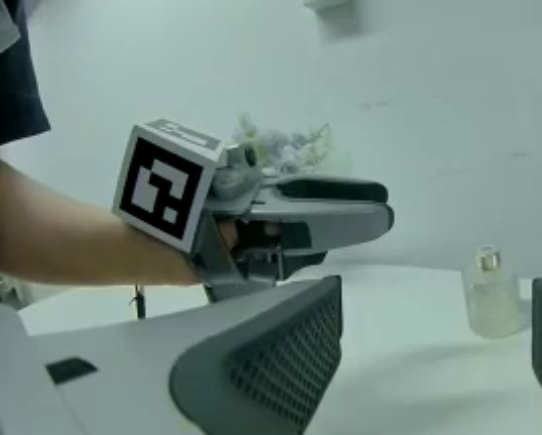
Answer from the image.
[request] quick q: point (526, 53) farther from cam than point (516, 379)? (yes/no)
[reply] Yes.
[request] What depth does the camera see point (433, 77) at, in centimetres? Just the number.
[reply] 48
[request] What distance separates point (233, 57) from the camera, in centimetres? Just the number.
[reply] 79
